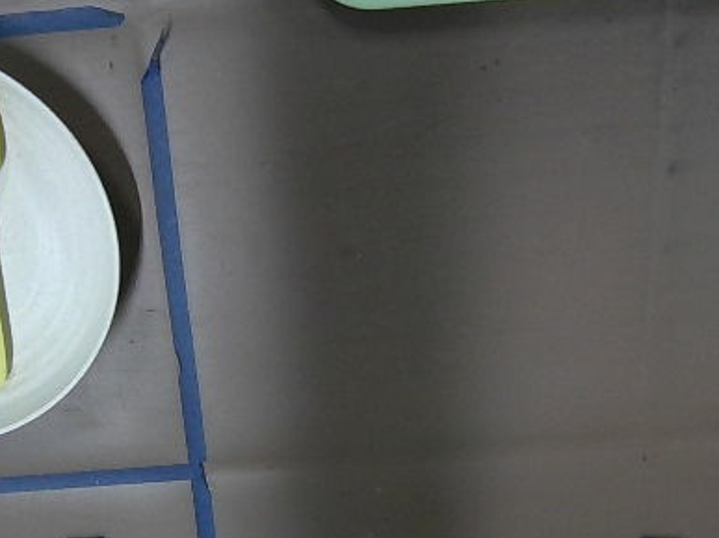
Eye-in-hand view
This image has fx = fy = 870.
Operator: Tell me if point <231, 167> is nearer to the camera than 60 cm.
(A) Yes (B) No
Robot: A
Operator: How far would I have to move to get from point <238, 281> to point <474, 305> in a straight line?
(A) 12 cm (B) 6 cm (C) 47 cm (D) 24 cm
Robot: A
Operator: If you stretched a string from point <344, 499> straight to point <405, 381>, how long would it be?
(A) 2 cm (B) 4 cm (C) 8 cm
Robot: C
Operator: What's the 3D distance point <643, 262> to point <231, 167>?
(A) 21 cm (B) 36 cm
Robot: A
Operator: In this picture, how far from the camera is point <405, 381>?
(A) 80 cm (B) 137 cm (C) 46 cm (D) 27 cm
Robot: C
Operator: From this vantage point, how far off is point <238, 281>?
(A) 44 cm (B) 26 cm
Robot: A
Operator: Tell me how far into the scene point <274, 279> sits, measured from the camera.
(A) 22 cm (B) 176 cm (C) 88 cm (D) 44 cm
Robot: D
